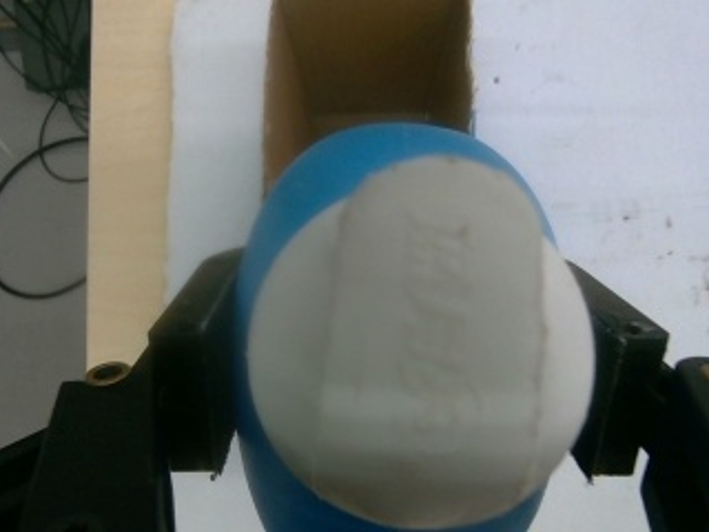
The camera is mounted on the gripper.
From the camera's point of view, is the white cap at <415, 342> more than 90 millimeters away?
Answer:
no
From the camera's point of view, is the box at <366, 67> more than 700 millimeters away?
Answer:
no
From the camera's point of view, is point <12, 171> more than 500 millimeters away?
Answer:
yes
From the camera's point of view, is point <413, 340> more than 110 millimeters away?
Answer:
no
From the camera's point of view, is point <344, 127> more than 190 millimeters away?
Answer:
yes
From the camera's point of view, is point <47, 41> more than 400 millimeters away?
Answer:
yes
